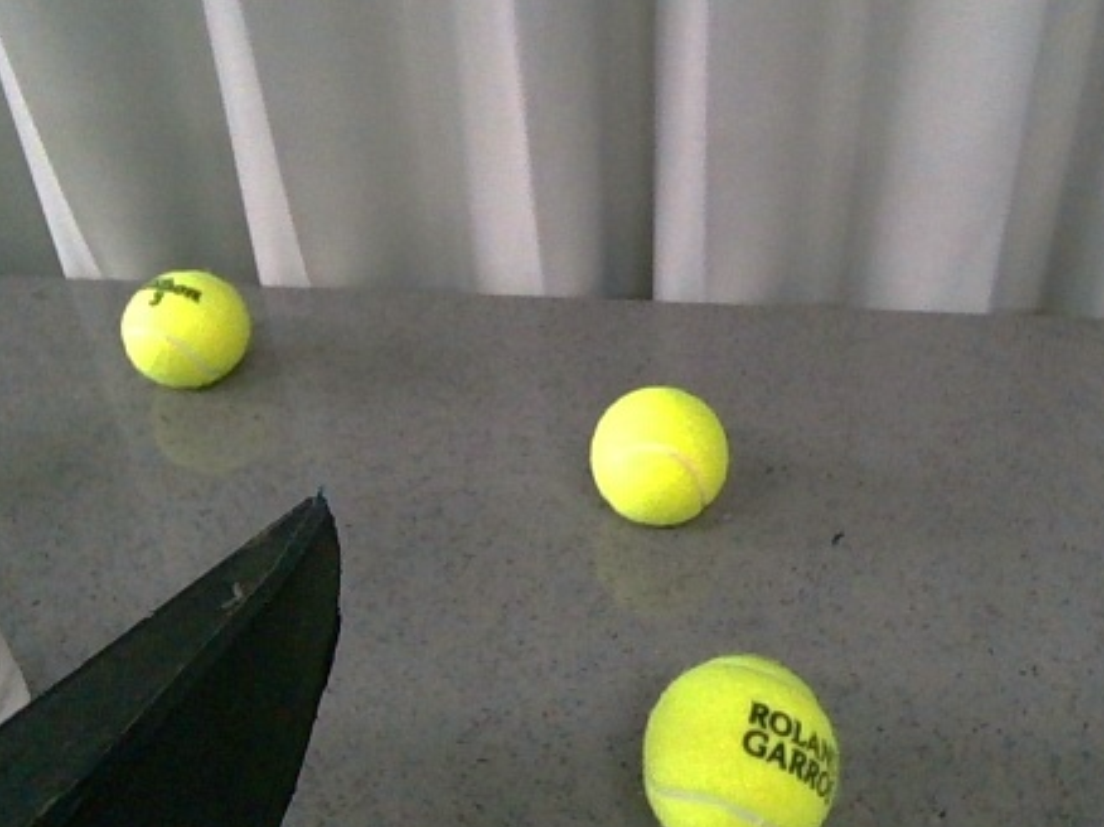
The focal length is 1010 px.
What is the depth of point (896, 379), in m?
0.630
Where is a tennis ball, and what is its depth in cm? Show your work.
Location: (739, 755)
Edge pixels: (651, 806), (825, 719)
Size in the image = sqrt((825 - 651)^2 + (806 - 719)^2) = 195 px
Physical size ≈ 6.6 cm
Distance = focal length * physical size / size in the image = 1010 * 6.6 / 195 = 34.2 cm
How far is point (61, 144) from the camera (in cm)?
65.9
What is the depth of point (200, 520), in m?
0.504
